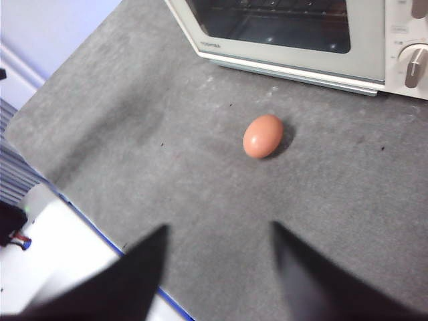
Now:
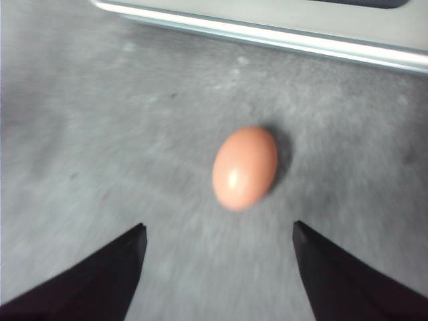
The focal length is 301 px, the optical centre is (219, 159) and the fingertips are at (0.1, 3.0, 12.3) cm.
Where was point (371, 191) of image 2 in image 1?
[335, 157]
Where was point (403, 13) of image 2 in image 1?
[348, 56]
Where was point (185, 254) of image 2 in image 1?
[219, 186]
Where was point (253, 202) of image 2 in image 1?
[263, 155]
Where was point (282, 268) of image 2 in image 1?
[275, 195]
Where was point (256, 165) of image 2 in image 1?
[268, 131]
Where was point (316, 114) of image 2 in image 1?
[311, 117]
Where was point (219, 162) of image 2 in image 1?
[247, 133]
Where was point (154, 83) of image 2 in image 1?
[220, 98]
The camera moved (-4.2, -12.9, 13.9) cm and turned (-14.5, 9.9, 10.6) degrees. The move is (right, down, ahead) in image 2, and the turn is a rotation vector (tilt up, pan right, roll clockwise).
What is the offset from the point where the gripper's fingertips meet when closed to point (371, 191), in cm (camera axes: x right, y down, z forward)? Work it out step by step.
Match in image 1: (335, 157)
Lens distortion: small
With the camera's turn undone = (335, 157) rotated by (14.5, -9.9, -10.6) degrees = (273, 65)
Disparity in y = 65 − 191 = -126 px
Pixels from centre = 65 − 159 = -94 px
Depth = (focal length × move down − pixels from centre × move ahead) / disparity = (301 × (-12.9) − (-94) × 13.9) / (-126) = (-3882.9 − (-1306.6)) / (-126) = -2576.3 / (-126) = 20.4 cm
Right of the camera = (x − centre x) × depth / focal length = (371 − 219) × 20.4 / 301 = 10.3 cm
Down from the camera = (y − centre y) × depth / focal length = (191 − 159) × 20.4 / 301 = 2.2 cm
From the fingertips = (right, down, depth) − fingertips = (10.3, 2.2, 20.4) − (0.1, 3.0, 12.3) = (10.2, -0.8, 8.1) cm
If I closed now, would that point be between the fingertips? no
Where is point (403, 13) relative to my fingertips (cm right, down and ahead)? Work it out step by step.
Match in image 1: (348, 56)
Lens distortion: small
With the camera's turn undone = (348, 56) rotated by (14.5, -9.9, -10.6) degrees = (274, -50)
Disparity in x = 274 − 403 = -129 px
Pixels from centre = 274 − 219 = 55 px
Depth = (focal length × move right − pixels from centre × move ahead) / disparity = (301 × (-4.2) − 55 × 13.9) / (-129) = (-1264.2 − 764.5) / (-129) = -2028.7 / (-129) = 15.7 cm
Right of the camera = (x − centre x) × depth / focal length = (403 − 219) × 15.7 / 301 = 9.6 cm
Down from the camera = (y − centre y) × depth / focal length = (13 − 159) × 15.7 / 301 = -7.6 cm
From the fingertips = (right, down, depth) − fingertips = (9.6, -7.6, 15.7) − (0.1, 3.0, 12.3) = (9.5, -10.6, 3.4) cm
If I closed now, would that point be between the fingertips? no
